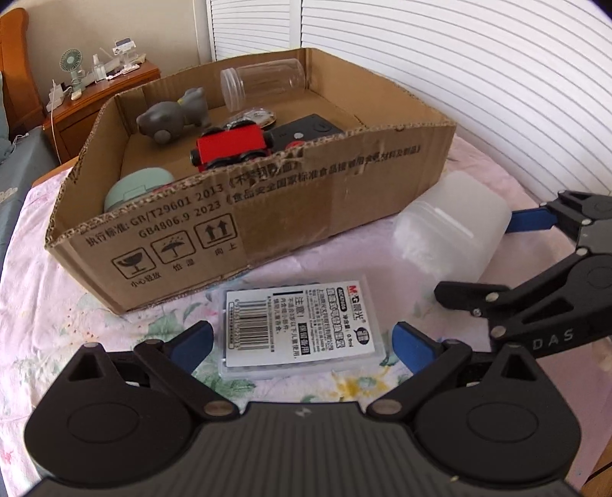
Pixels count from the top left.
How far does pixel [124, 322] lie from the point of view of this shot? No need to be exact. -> 15 centimetres.
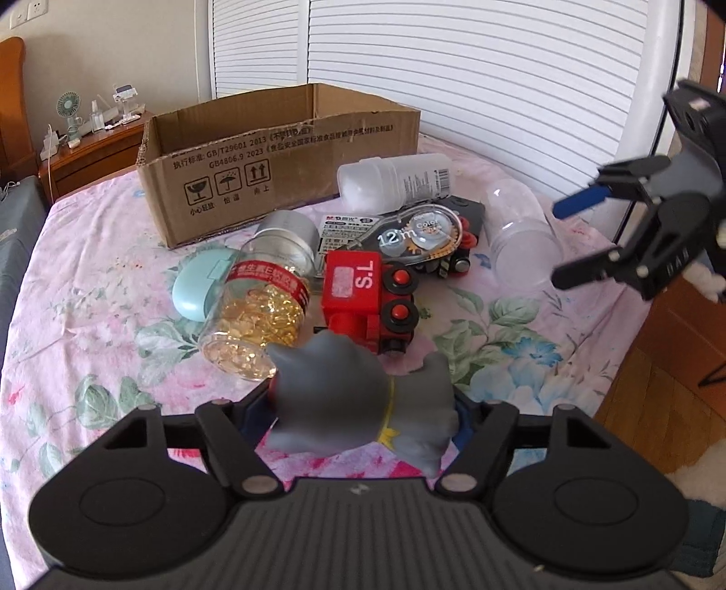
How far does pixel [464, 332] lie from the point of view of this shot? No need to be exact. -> 19 centimetres.
